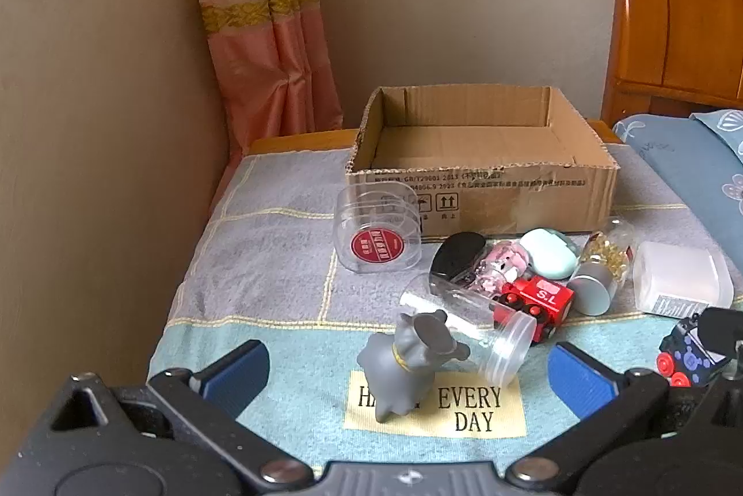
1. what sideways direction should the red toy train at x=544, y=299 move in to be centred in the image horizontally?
Left.
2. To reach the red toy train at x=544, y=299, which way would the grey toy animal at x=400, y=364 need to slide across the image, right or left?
Right.
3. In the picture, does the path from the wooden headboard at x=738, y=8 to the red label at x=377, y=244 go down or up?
Down.
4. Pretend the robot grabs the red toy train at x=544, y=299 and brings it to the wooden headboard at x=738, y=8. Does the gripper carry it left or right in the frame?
Right.
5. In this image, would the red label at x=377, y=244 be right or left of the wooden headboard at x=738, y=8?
Left.
